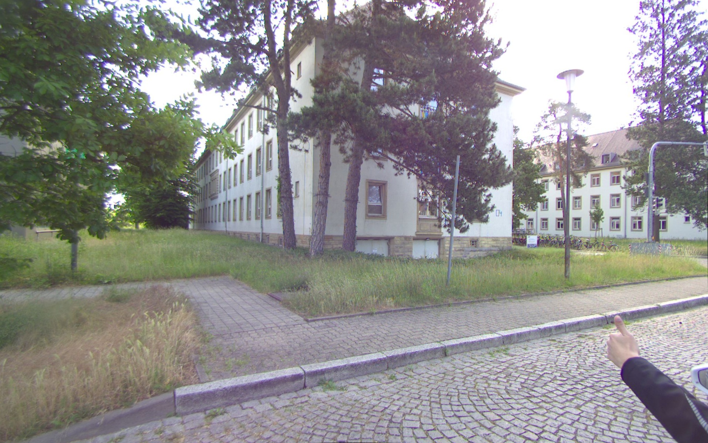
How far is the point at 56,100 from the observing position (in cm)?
432

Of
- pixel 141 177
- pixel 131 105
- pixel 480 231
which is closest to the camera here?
pixel 131 105

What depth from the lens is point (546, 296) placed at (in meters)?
7.85

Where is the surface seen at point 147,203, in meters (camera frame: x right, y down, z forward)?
(-24.75, -2.28, 42.93)

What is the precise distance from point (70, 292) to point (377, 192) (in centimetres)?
1926

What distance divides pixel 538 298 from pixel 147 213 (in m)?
47.8

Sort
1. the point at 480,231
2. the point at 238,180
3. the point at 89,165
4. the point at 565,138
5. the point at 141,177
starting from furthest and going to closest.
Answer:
the point at 238,180 > the point at 480,231 > the point at 565,138 > the point at 141,177 > the point at 89,165

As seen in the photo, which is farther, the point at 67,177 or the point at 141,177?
the point at 141,177

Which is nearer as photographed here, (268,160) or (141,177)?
(141,177)

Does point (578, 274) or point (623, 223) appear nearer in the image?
point (578, 274)

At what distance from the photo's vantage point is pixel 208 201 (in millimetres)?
51659

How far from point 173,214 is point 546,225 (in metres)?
62.3

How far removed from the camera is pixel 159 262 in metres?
10.2

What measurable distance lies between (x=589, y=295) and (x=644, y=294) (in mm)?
1701

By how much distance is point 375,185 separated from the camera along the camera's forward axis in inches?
961

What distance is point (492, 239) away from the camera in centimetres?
2722

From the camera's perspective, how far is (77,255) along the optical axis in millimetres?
10905

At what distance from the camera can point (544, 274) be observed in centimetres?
950

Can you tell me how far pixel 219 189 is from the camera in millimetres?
44157

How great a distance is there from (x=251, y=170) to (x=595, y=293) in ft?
90.5

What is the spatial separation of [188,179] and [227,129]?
4848cm

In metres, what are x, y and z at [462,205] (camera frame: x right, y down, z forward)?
(4.42, -0.77, 15.10)

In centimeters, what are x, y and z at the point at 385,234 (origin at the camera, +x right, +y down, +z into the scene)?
(178, 64, 2251)
